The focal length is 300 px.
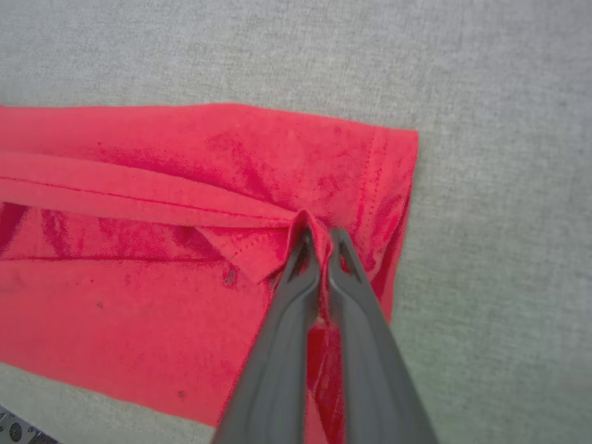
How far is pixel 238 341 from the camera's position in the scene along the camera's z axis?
0.14m

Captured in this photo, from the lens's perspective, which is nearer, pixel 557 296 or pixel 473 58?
pixel 557 296

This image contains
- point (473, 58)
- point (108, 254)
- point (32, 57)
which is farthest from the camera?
point (32, 57)

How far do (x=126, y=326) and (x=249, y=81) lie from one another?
0.14 metres

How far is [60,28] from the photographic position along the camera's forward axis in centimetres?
20.3

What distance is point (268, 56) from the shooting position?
0.501ft

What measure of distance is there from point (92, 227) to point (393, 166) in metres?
0.15

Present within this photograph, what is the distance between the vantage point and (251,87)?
0.15 m

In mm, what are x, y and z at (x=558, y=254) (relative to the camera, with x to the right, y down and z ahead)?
(101, 13, 106)

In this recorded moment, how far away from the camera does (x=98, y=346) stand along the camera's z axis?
0.514ft

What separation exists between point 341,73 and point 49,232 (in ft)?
0.57

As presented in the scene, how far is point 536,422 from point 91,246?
0.706 feet

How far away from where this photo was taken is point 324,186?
12.5cm

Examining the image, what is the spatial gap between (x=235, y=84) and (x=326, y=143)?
0.211 ft

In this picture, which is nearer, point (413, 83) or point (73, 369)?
point (413, 83)

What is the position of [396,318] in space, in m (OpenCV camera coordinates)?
(0.041, 0.039, 0.120)

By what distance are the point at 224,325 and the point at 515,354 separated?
120 millimetres

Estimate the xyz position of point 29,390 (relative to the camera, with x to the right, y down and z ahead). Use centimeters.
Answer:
(-15.7, 9.9, 18.1)

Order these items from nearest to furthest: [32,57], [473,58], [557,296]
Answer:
[557,296]
[473,58]
[32,57]

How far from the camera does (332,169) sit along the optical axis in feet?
0.41

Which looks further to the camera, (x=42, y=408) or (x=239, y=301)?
(x=42, y=408)

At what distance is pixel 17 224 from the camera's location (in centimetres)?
17.8

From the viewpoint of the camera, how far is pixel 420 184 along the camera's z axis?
0.12 metres
